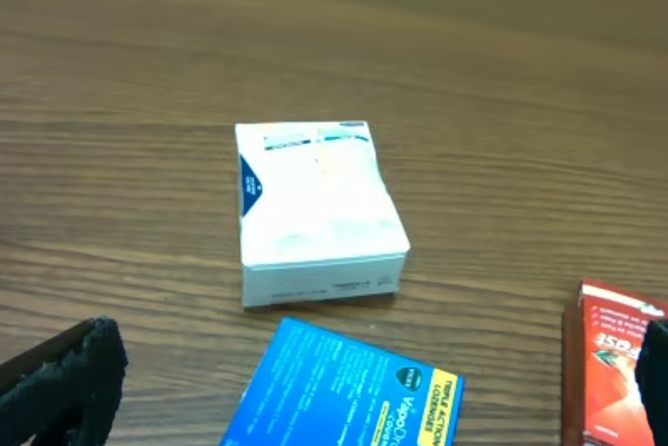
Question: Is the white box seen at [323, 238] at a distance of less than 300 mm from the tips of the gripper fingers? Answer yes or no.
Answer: Yes.

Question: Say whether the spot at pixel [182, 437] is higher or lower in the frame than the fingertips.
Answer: Lower.

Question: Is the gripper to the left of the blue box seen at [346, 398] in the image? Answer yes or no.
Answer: No.

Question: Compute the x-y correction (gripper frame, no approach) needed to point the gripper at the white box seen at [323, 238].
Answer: 2.5 cm to the left, then 7.4 cm down.

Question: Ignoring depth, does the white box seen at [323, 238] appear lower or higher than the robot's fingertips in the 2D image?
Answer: Higher.

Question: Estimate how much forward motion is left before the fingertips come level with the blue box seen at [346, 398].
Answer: 7.9 cm.

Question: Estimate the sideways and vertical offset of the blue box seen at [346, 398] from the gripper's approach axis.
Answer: 1.1 cm to the left, then 10.2 cm down.

